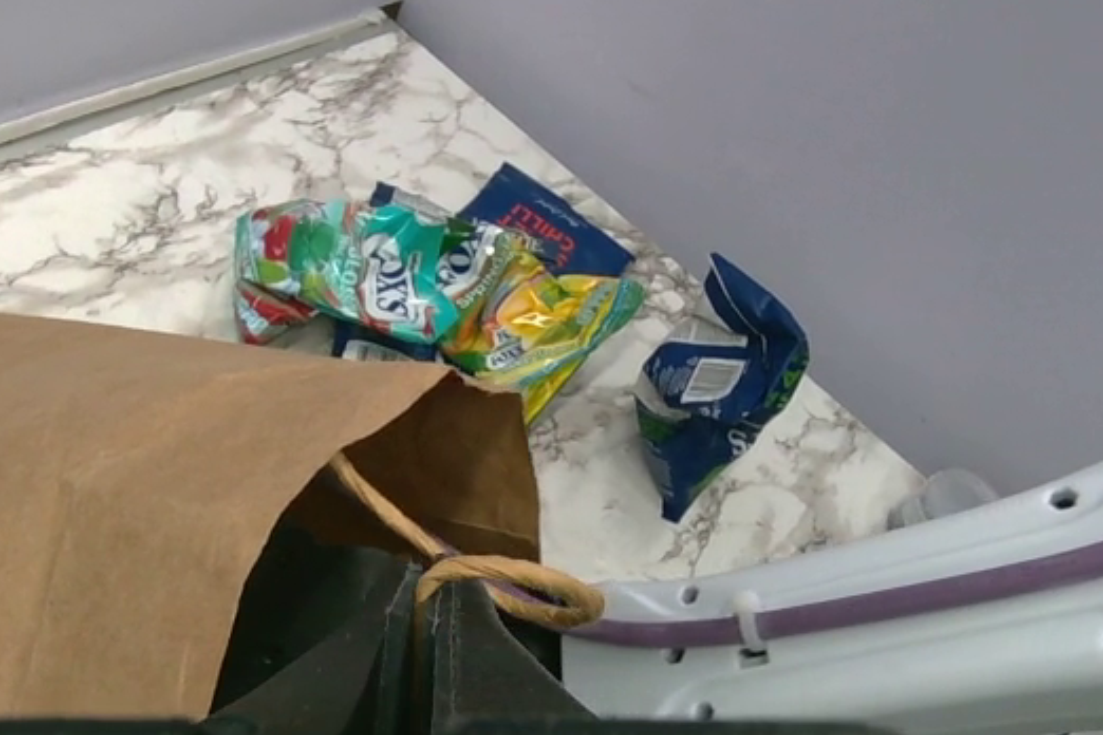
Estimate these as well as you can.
### What is the true length of the green packet at (391, 269), not its size in pixels (metres)? Answer in a sentence.
The maximum extent of the green packet at (391, 269) is roughly 0.163 m.

### Planning a pinch grasp: is the blue packet at (717, 381) narrower than the 0.2 m finger gap?
Yes

